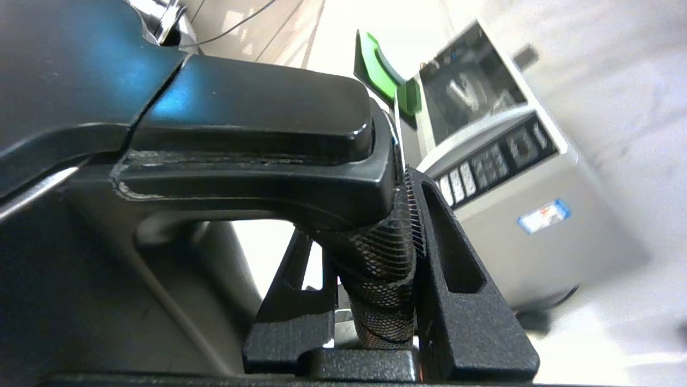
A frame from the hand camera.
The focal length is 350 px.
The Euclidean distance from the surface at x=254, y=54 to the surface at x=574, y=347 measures 151.2 cm.
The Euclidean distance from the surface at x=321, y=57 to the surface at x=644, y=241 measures 79.6 cm.
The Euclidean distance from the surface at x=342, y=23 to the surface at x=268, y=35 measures 50.7 cm.
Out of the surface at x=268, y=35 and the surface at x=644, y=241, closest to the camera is the surface at x=644, y=241.
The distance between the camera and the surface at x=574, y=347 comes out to 65.2 cm.
